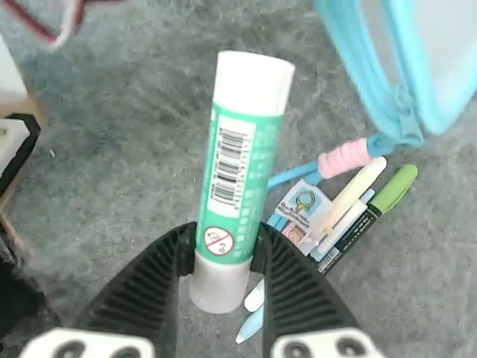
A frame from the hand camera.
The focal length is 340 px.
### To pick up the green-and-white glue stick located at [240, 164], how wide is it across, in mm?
Approximately 21mm.

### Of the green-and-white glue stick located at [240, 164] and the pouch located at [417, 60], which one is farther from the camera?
The pouch.

